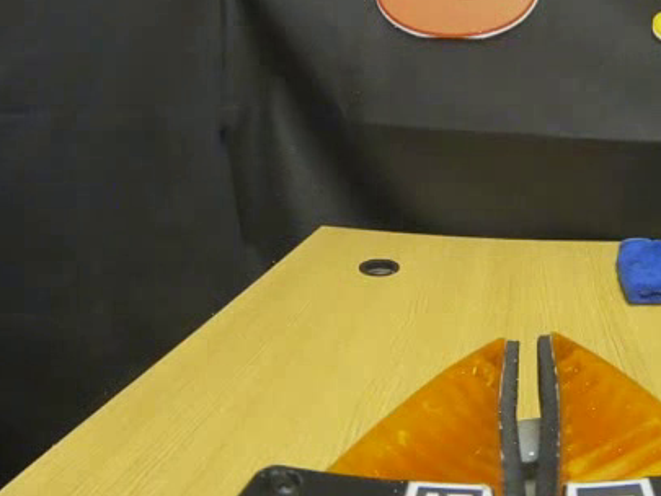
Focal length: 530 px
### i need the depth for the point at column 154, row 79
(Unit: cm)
Looks like 75.1 cm.

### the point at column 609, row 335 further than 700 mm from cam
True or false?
False.

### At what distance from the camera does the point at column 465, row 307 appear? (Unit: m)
Looks like 0.567 m.

